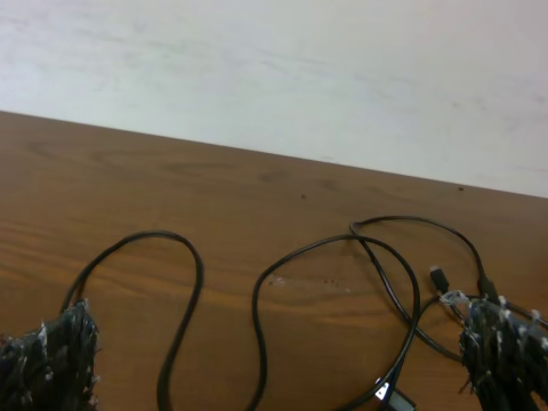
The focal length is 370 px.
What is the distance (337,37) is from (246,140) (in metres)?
0.205

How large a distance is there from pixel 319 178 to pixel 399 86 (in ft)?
0.592

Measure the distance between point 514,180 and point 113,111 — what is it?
67.0 centimetres

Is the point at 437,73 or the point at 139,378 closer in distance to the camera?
the point at 139,378

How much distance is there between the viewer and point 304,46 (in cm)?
52.2

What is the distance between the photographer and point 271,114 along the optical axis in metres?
0.575

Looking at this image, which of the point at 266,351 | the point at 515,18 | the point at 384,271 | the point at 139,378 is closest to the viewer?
the point at 139,378

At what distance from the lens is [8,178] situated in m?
0.429

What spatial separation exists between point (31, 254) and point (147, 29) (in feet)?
1.139

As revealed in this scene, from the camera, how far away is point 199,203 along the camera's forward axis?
0.451 metres

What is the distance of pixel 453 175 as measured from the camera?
2.043ft

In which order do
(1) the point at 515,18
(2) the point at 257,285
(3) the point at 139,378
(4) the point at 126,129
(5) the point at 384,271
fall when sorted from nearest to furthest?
(3) the point at 139,378
(2) the point at 257,285
(5) the point at 384,271
(1) the point at 515,18
(4) the point at 126,129

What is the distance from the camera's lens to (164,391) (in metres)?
0.247

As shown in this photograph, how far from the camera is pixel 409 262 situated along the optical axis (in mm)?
422

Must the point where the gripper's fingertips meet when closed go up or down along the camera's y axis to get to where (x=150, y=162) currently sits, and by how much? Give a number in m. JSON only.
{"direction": "up", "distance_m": 0.095}

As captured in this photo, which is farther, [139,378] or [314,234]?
[314,234]

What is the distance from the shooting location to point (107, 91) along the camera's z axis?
56.3cm

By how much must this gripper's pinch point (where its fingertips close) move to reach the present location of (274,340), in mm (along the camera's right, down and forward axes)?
(2, 74, 203)

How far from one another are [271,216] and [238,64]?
0.239 meters

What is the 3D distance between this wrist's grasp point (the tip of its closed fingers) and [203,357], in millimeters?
202

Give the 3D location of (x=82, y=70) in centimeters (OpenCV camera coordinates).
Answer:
(-28.6, -20.2, 54.6)

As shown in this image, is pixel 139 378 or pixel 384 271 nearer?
pixel 139 378

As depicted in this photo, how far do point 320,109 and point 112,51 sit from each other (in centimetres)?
31.7

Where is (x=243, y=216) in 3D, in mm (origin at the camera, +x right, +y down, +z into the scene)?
(-36, 13, 443)

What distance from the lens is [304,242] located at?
41.8 cm

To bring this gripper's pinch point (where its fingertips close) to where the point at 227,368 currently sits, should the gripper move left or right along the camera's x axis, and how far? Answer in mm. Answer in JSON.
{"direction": "left", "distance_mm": 33}

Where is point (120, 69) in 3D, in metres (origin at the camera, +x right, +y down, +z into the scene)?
(-0.228, -0.202, 0.544)
